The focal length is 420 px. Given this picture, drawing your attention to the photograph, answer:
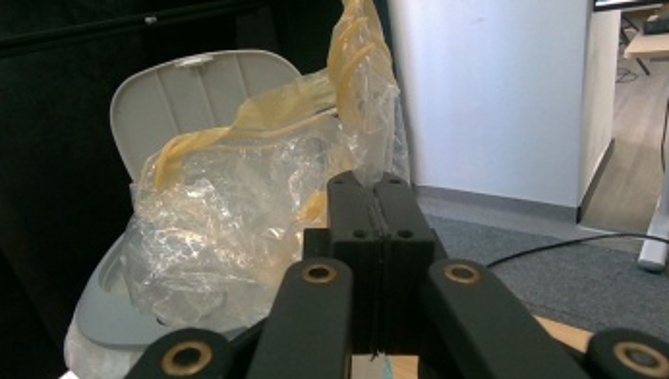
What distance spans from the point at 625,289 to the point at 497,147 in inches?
26.83

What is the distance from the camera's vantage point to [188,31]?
4.126 feet

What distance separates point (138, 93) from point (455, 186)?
5.794ft

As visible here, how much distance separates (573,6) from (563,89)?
0.913 feet

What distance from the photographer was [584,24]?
137.0 centimetres

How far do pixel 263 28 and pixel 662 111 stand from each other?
2386 millimetres

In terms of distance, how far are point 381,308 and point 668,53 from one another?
1378mm

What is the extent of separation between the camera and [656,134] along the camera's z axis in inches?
86.87

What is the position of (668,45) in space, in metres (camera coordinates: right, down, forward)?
(0.894, -0.387, 1.126)

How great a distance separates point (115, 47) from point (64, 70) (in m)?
0.144

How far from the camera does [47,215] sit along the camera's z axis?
108.3cm

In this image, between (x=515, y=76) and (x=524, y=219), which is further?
(x=524, y=219)

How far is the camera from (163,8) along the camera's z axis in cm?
120.2

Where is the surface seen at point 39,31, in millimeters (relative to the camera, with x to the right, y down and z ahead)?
(-709, -379, 984)

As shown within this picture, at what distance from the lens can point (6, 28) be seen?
0.946 metres

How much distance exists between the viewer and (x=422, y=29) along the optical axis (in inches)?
66.69

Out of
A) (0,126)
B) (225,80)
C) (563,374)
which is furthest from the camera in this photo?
(0,126)

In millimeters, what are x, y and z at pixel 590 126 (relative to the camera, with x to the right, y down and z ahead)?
(999, -246, 1642)

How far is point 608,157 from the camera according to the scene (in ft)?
6.718

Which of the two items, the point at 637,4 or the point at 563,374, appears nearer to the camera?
the point at 563,374

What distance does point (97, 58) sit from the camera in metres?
1.092

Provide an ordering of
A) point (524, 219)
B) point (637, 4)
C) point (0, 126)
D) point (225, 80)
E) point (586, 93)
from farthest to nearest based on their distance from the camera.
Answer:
1. point (524, 219)
2. point (586, 93)
3. point (637, 4)
4. point (0, 126)
5. point (225, 80)

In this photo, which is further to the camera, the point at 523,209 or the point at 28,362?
the point at 523,209
